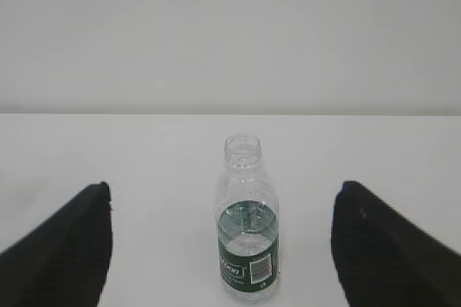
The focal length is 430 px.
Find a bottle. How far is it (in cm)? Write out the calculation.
Position in the image: (247, 201)
Opposite edges: (215, 218), (277, 217)
Apparent span = sqrt((277 - 215)^2 + (218 - 217)^2) = 62 px
Actual span ≈ 5.2 cm
Distance from the camera = focal length * actual span / apparent span = 430 * 5.2 / 62 = 36.1 cm
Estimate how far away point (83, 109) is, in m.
0.732
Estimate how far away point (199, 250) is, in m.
0.456
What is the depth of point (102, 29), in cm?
64.6
